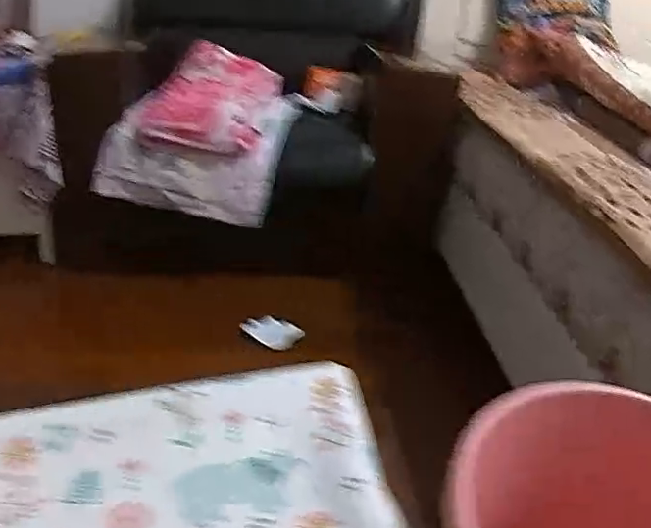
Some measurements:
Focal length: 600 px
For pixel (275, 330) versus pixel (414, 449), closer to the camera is pixel (414, 449).
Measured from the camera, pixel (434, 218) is 142 cm away.
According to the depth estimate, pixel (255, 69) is 148 cm from the camera.
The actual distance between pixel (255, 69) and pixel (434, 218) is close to 59 cm.
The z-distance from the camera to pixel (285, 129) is 134 cm.
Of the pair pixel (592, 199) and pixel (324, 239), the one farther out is pixel (324, 239).
